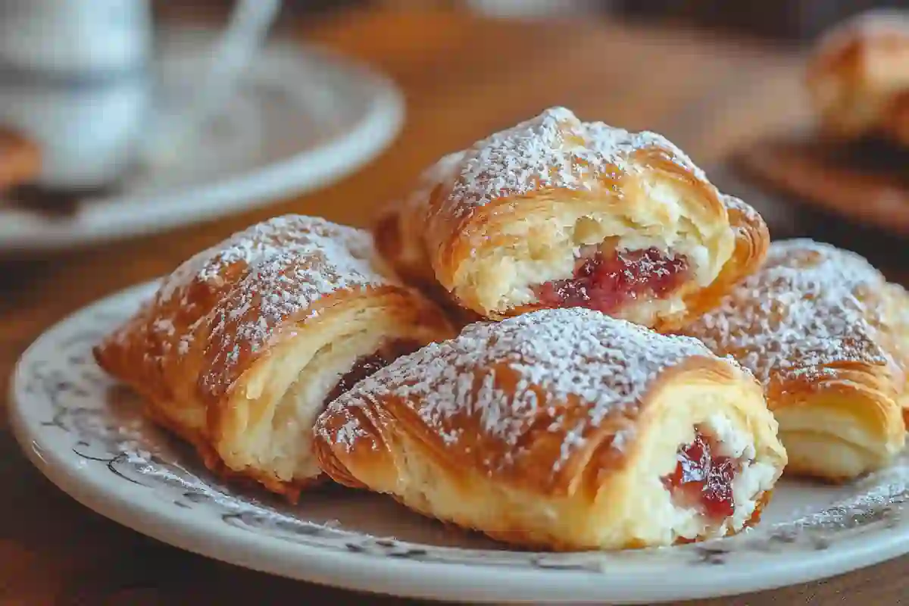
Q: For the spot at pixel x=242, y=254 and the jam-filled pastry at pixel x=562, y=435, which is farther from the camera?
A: The spot at pixel x=242, y=254.
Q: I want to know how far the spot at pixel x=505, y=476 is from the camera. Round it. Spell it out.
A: Thirty-five centimetres.
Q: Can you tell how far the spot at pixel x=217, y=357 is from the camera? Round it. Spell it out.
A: Forty centimetres.
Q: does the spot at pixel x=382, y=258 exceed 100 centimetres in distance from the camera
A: No.
